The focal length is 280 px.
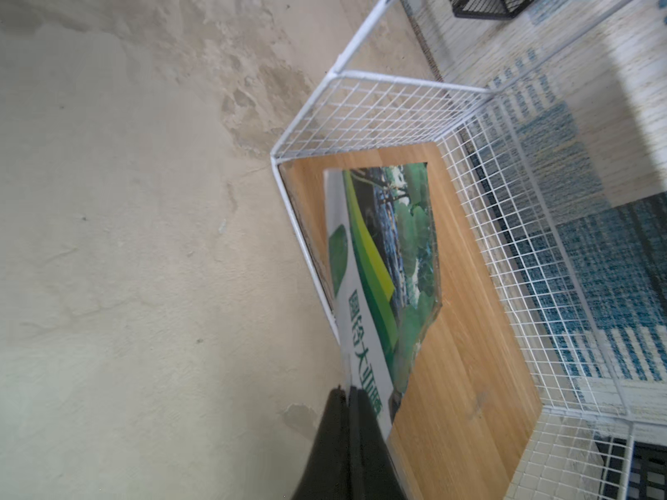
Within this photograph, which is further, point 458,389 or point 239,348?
point 458,389

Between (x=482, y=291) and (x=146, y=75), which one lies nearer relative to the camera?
(x=146, y=75)

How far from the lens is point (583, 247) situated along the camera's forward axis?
0.342m

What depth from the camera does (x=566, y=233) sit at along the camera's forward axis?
35.0 centimetres

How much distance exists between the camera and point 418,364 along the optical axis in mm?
213

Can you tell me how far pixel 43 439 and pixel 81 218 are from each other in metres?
0.085

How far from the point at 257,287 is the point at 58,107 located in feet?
0.415

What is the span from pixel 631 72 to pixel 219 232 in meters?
0.417

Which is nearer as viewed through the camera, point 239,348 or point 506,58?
point 239,348

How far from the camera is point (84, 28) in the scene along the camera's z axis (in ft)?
0.518

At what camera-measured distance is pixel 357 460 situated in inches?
2.55

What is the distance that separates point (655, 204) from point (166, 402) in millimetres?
467

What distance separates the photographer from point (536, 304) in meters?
0.387

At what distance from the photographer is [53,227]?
132 mm

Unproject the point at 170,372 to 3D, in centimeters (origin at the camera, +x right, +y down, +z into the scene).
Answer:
(-7.9, 5.6, 14.2)

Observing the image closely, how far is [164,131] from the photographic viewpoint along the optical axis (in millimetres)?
167

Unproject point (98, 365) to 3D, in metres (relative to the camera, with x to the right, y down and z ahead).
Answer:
(-0.102, 0.047, 0.129)

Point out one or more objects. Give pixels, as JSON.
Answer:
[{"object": "seed bag", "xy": [386, 259]}]
